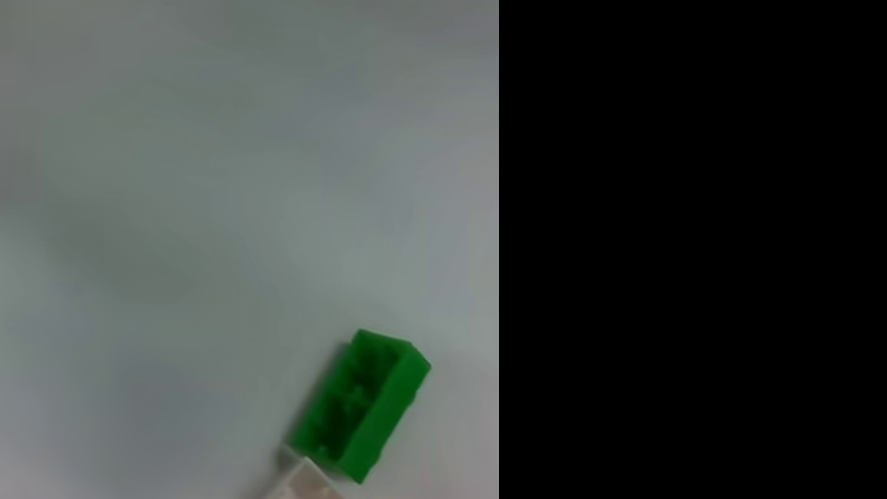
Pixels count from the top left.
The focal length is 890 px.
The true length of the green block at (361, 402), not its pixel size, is 0.032 m.
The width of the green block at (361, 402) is 0.020 m.
